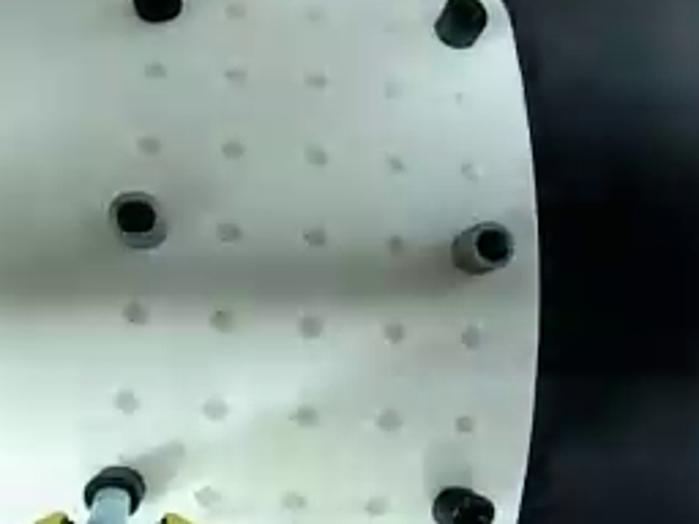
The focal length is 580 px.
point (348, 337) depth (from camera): 5.2 inches.
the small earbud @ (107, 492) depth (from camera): 4.3 inches.
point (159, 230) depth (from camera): 4.8 inches.
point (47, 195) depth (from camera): 4.8 inches.
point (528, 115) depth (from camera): 6.3 inches.
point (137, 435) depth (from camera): 4.7 inches.
